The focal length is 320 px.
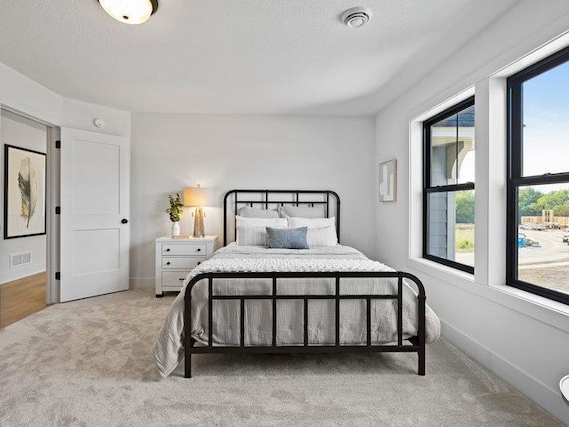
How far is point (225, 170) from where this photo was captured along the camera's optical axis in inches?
175

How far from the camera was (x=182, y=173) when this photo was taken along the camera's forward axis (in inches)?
174

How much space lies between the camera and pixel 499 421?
5.63ft

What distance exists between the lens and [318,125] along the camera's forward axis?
454 cm

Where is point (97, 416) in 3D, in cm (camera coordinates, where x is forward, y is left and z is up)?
(166, 100, -109)

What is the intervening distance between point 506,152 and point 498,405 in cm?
160

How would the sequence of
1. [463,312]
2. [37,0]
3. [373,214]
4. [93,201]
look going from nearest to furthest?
[37,0] < [463,312] < [93,201] < [373,214]

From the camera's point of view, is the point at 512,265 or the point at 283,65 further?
the point at 283,65

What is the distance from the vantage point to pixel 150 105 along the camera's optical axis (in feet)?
13.2

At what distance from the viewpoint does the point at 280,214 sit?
14.1 feet

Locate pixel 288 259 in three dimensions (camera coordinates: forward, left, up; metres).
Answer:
(2.75, -0.03, -0.40)

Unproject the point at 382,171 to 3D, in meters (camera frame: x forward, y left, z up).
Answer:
(4.26, -1.28, 0.55)

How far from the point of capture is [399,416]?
1734mm

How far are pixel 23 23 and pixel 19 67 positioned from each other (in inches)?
37.0

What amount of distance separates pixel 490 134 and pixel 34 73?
13.3 ft

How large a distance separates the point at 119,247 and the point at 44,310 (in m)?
1.05

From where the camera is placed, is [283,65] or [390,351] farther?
[283,65]

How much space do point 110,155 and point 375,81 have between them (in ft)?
10.8

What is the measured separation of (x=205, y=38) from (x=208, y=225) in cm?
258

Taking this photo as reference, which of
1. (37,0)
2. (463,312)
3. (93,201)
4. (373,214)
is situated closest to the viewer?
(37,0)

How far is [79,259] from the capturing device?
376cm

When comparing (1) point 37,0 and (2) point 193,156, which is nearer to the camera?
(1) point 37,0

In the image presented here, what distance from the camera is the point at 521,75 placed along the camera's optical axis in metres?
2.17
